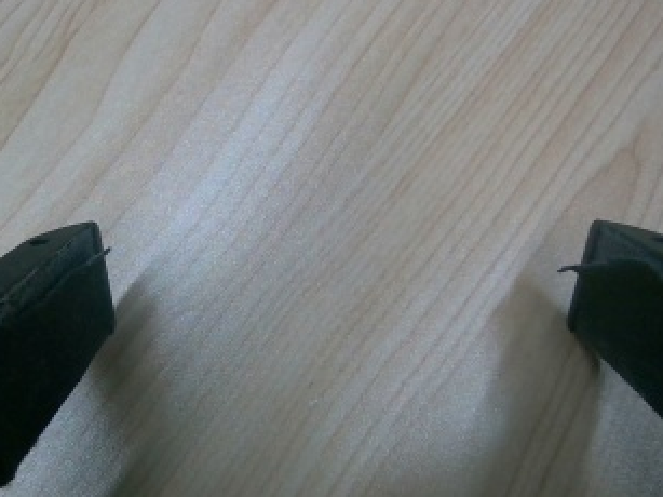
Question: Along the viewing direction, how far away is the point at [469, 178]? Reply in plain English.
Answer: The distance from the camera to the point at [469, 178] is 0.110 m.

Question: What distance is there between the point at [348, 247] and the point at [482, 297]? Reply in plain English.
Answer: The distance of the point at [348, 247] from the point at [482, 297] is about 0.030 m.

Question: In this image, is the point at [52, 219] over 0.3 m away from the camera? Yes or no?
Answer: No

